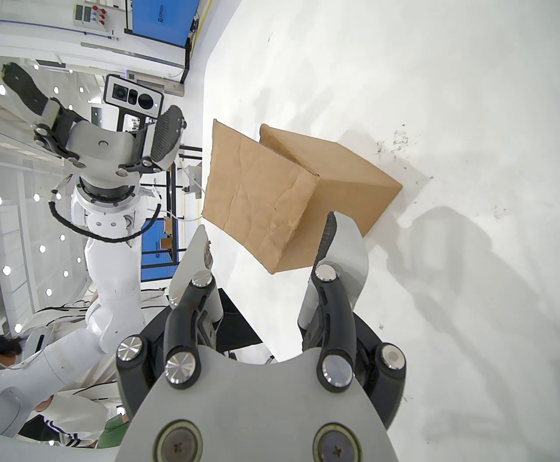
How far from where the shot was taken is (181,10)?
256.4cm

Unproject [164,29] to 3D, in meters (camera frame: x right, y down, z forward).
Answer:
(-1.457, -2.792, 2.842)

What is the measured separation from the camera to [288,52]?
25.0cm

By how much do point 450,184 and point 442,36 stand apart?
9.2 cm

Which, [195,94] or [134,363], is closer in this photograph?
[134,363]

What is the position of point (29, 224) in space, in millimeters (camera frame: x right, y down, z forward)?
(-4673, 2, 3941)

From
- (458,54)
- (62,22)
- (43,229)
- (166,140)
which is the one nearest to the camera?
(458,54)

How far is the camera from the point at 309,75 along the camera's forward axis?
0.221m

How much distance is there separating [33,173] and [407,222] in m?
6.371

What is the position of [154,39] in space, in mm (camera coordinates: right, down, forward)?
(-1729, -2850, 3083)

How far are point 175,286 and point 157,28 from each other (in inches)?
165.45

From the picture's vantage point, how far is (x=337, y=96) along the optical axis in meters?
0.190

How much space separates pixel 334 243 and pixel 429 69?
0.135 metres

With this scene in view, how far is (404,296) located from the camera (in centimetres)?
14.3

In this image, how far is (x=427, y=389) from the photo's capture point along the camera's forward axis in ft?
0.422

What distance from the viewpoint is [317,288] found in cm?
7.8

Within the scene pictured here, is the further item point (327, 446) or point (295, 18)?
point (295, 18)

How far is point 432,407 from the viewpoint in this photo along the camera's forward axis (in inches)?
4.91

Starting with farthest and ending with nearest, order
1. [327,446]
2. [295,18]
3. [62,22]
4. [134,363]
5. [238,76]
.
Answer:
[62,22] → [238,76] → [295,18] → [134,363] → [327,446]

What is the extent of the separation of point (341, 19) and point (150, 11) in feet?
12.631

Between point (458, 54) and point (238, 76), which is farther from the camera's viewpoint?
point (238, 76)

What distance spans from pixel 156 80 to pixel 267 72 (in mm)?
4538

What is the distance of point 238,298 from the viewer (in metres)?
0.422
